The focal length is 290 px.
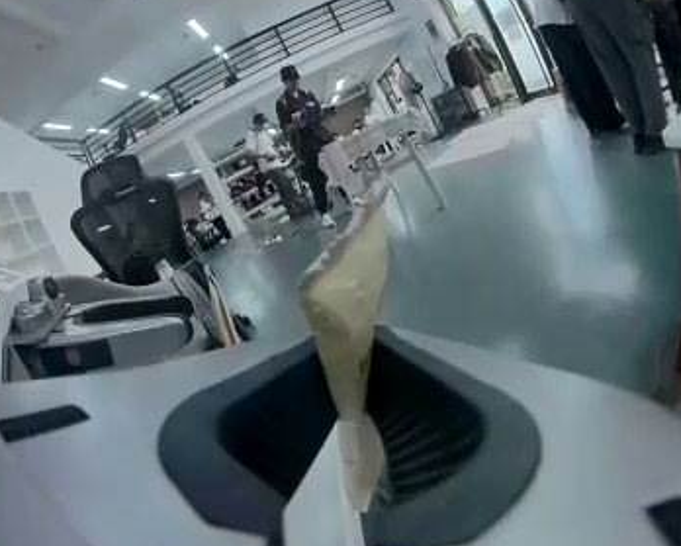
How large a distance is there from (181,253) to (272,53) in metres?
5.420

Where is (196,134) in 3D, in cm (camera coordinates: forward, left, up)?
(523.6, 301.1, 267.8)

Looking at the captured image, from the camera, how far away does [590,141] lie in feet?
4.990

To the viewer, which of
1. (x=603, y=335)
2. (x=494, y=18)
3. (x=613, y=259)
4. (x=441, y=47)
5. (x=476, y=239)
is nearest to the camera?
(x=603, y=335)

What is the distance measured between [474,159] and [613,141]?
4.463 ft

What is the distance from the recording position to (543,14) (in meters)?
1.090

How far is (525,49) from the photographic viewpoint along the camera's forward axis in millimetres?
2939

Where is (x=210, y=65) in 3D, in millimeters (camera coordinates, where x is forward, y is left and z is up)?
(5210, 3049, 4442)

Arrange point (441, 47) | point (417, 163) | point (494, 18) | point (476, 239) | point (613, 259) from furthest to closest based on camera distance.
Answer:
point (441, 47), point (494, 18), point (417, 163), point (476, 239), point (613, 259)

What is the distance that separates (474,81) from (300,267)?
3.984 m

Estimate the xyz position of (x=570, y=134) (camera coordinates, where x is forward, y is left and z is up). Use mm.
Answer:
(1805, -1878, 1007)

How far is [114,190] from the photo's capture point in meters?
1.060

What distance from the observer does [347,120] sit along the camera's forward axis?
8135 mm

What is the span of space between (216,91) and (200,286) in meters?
6.128

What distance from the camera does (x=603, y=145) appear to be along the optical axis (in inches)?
54.02

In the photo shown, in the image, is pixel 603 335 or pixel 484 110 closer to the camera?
pixel 603 335

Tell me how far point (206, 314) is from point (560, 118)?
131.53 inches

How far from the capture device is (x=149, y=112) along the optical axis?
5201 mm

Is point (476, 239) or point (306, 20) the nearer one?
point (476, 239)

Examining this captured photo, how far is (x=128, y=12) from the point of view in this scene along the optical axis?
3902 mm

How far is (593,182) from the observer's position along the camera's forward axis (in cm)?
118.3

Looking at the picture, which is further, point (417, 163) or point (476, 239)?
point (417, 163)

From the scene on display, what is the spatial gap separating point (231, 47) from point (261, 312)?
5629 millimetres
